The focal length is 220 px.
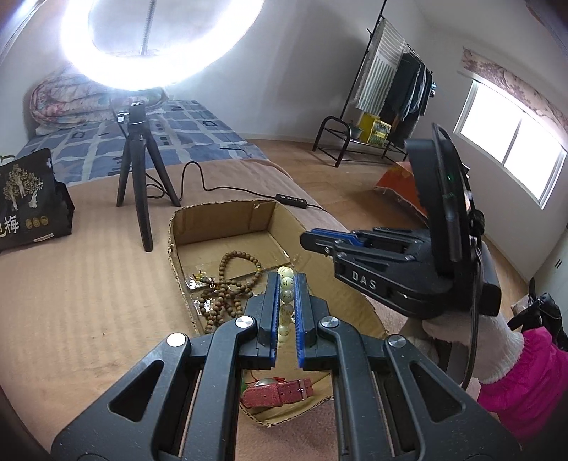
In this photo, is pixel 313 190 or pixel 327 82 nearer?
pixel 313 190

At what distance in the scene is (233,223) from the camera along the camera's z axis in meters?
0.320

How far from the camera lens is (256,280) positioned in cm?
27.9

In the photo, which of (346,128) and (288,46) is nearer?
(288,46)

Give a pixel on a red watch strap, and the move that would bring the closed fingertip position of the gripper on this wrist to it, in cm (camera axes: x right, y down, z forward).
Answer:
(277, 394), offset (-0.5, 9.4, -0.2)

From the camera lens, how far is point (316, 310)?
92 mm

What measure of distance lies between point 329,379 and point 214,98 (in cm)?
168.7

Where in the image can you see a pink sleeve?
(525,376)

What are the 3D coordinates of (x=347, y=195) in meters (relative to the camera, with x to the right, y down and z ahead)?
(0.413, -0.187, 1.401)

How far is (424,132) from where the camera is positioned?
2310 mm

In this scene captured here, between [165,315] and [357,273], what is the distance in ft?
0.689

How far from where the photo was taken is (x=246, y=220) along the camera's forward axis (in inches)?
12.99

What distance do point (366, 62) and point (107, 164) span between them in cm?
190.6

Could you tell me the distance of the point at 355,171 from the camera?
1856mm

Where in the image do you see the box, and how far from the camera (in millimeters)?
(220, 220), 303 millimeters

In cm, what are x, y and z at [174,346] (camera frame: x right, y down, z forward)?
(-3.9, 4.3, 6.1)

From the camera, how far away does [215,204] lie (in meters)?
0.286

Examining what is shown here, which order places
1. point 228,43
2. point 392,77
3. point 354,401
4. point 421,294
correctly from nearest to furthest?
point 354,401
point 421,294
point 228,43
point 392,77

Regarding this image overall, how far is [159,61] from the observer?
0.551ft

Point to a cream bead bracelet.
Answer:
(286, 294)

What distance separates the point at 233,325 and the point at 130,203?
1.208 feet
